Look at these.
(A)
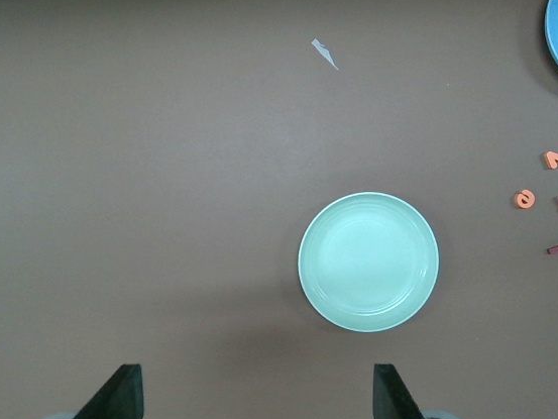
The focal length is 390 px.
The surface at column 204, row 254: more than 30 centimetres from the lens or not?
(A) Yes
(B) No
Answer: A
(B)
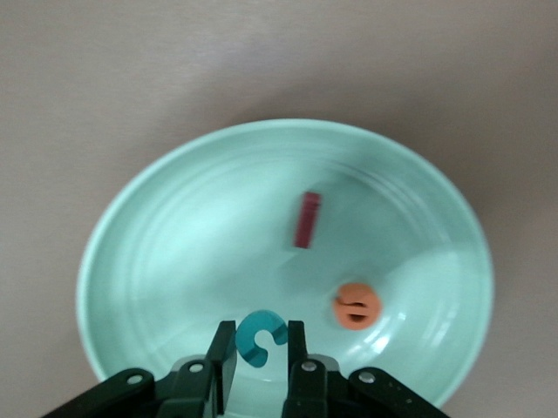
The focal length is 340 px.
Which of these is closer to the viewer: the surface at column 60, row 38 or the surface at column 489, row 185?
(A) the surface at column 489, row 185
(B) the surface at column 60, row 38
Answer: B
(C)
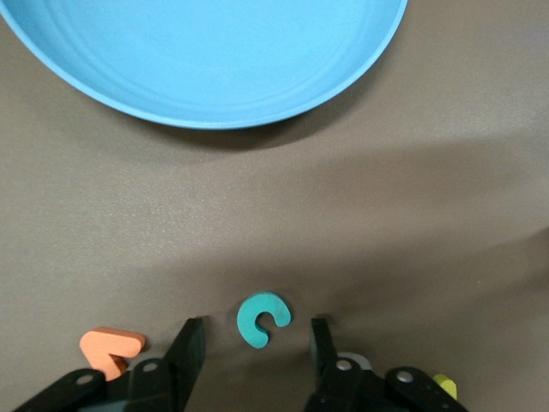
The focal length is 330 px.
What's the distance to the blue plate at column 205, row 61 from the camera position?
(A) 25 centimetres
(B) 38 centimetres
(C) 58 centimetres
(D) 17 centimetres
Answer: D
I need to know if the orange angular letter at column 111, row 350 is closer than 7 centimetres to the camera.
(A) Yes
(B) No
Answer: B
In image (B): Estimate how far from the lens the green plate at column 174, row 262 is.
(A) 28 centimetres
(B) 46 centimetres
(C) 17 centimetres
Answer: C
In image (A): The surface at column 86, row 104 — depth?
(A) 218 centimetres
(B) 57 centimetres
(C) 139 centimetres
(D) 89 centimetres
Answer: B
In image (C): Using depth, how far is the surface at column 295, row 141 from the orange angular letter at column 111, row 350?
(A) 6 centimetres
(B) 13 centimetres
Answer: B
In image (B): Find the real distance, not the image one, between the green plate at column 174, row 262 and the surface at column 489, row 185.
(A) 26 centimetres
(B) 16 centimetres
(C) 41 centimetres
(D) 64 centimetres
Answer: B
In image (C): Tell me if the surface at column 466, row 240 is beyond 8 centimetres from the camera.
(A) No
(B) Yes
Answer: B
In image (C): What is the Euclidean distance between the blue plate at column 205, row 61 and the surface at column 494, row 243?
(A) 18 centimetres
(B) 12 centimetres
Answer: A
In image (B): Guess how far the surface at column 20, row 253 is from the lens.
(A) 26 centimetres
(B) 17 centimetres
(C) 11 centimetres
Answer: B
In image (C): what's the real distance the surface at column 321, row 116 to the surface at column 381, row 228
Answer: 7 centimetres
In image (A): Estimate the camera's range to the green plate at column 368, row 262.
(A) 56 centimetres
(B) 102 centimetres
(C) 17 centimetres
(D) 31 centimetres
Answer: A
